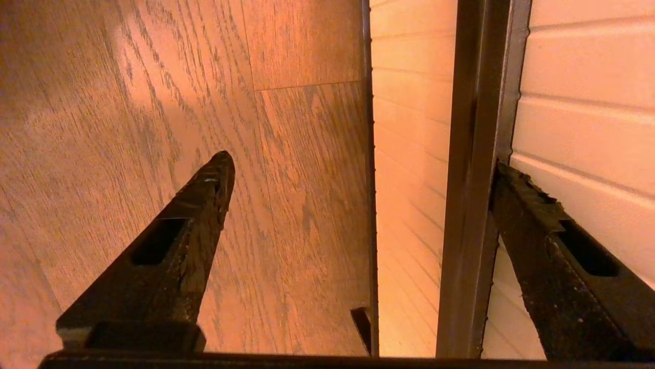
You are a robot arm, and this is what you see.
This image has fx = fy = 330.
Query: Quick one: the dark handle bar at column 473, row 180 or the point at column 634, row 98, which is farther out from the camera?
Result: the dark handle bar at column 473, row 180
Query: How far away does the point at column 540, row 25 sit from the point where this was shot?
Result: roughly 10.4 cm
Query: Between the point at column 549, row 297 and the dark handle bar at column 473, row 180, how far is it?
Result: roughly 5.3 cm
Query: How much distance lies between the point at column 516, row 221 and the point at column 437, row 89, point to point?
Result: roughly 8.2 cm
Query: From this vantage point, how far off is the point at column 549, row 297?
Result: roughly 8.6 cm
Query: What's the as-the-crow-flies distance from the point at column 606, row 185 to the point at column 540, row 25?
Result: roughly 5.3 cm
